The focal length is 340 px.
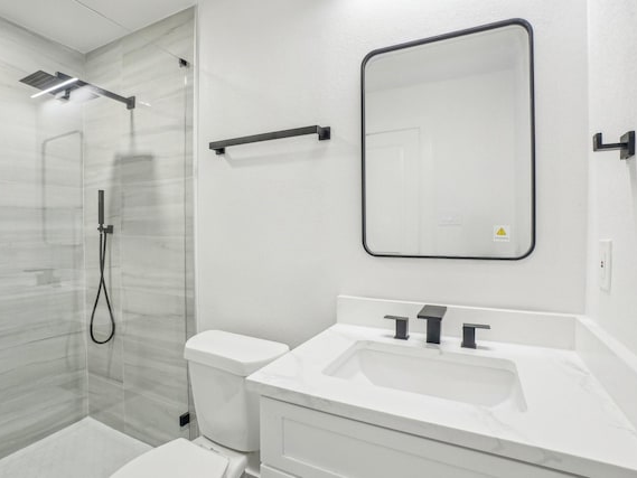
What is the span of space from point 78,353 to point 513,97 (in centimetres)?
244

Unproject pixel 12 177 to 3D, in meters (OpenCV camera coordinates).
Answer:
(-1.48, -0.30, 1.70)

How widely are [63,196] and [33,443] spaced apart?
1303 mm

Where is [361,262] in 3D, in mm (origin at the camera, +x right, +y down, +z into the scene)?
(167, 91, 1309)

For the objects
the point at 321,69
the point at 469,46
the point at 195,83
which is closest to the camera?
the point at 469,46

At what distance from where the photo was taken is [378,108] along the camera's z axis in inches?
49.9

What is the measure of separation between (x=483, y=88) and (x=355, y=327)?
939 millimetres

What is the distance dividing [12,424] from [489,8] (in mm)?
2768

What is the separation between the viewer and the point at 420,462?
67 cm

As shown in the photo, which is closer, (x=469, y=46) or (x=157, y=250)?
(x=469, y=46)

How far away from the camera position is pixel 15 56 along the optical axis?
67.0 inches

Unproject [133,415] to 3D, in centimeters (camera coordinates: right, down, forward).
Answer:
(-100, 96, 188)

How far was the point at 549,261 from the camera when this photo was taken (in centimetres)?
103

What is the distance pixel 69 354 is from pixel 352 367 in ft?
5.73

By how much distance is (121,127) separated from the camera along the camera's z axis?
1841 millimetres

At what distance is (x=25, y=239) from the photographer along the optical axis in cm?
175

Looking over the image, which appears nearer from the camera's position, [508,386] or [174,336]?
[508,386]

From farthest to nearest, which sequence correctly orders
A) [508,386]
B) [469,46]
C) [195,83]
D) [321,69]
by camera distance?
[195,83] → [321,69] → [469,46] → [508,386]

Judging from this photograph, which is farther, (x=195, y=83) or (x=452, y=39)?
(x=195, y=83)

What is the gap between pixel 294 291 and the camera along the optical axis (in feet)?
4.75

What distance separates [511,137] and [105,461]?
92.7 inches

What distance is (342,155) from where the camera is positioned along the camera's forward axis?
1.34 metres

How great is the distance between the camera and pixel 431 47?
118 cm
